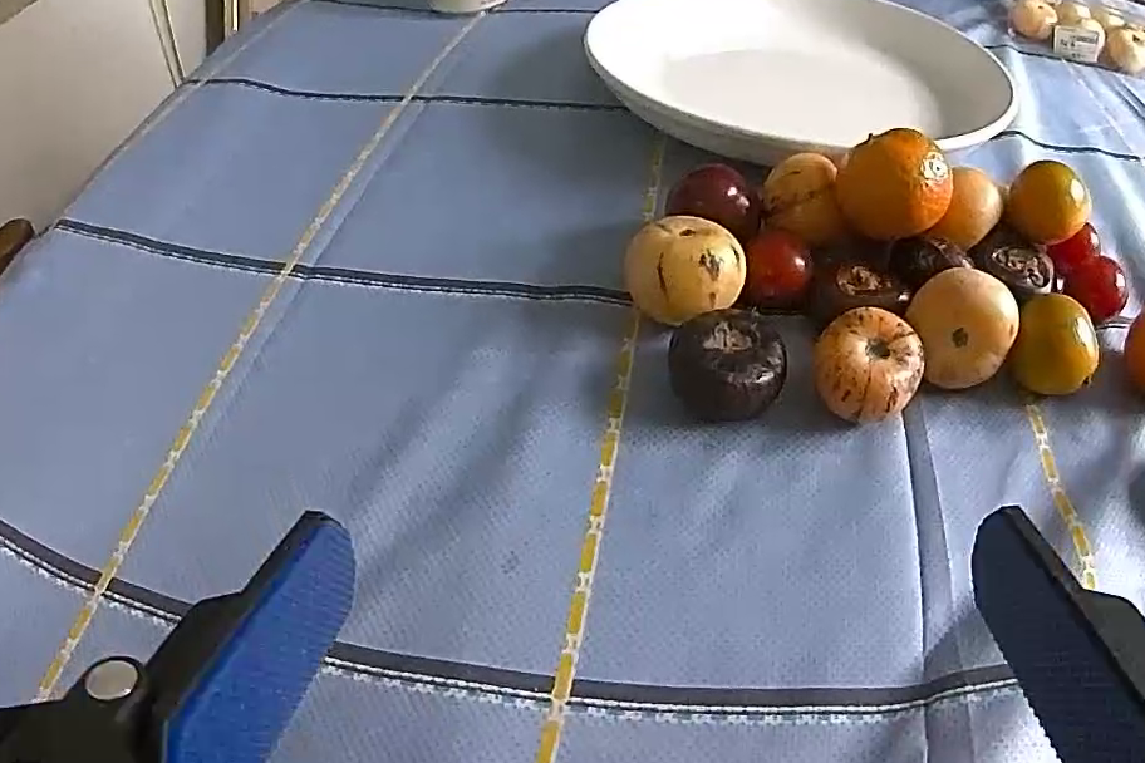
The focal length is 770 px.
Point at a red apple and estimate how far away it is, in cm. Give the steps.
Pixel: (713, 188)
Endpoints: (677, 182), (759, 213)
Apparent size = √((759 - 677)² + (213 - 182)²) = 88 px
Real size ≈ 3.6 cm
Depth = focal length × real size / apparent size = 770 × 3.6 / 88 = 31.5 cm
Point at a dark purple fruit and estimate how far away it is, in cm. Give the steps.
Pixel: (727, 358)
Endpoints: (668, 365), (786, 365)
Apparent size = 786 - 668 = 118 px
Real size ≈ 4.0 cm
Depth = focal length × real size / apparent size = 770 × 4.0 / 118 = 26.1 cm
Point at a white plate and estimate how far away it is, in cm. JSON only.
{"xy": [748, 69], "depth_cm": 47.7}
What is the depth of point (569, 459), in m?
0.25
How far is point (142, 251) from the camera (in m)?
0.31
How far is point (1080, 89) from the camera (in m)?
0.51
